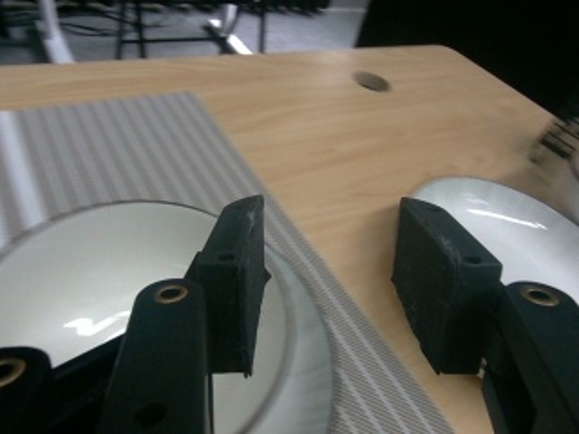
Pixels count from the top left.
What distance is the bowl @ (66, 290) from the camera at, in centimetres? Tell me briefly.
Depth: 16.8 cm.
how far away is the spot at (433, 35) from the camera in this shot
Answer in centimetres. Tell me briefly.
150.3 cm, roughly.
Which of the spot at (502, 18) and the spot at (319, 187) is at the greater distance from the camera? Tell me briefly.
the spot at (502, 18)
